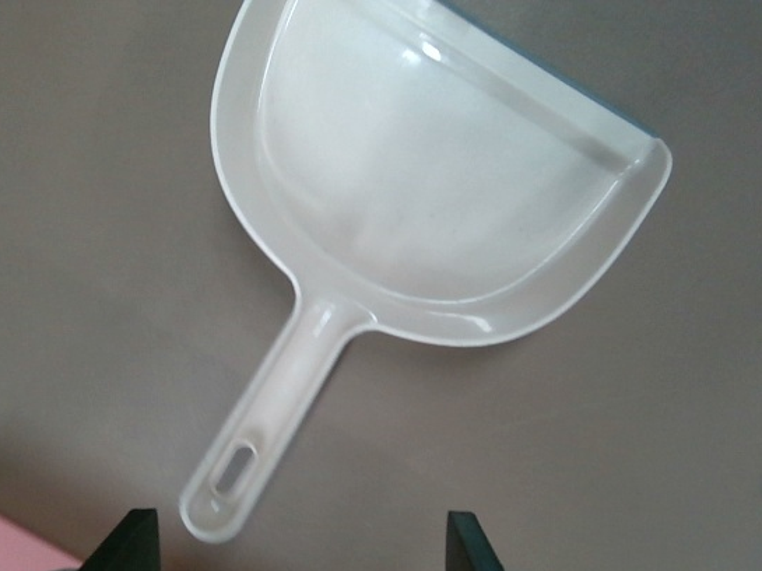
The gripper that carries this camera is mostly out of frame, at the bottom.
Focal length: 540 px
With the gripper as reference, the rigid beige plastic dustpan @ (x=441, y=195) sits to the right.
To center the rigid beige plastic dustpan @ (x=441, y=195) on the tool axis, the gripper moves 0.070 meters to the right and 0.133 meters up.
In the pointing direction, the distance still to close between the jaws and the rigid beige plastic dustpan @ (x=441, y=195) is 0.157 meters.
